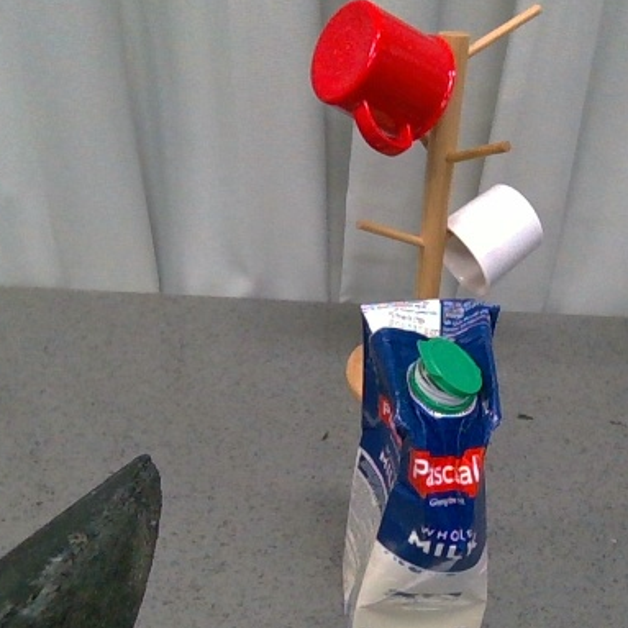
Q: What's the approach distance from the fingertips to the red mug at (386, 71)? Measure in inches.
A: Still 14.0 inches.
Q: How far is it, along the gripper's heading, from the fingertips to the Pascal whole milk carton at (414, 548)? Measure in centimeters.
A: Roughly 13.2 centimeters.
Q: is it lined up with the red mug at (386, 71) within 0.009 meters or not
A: no
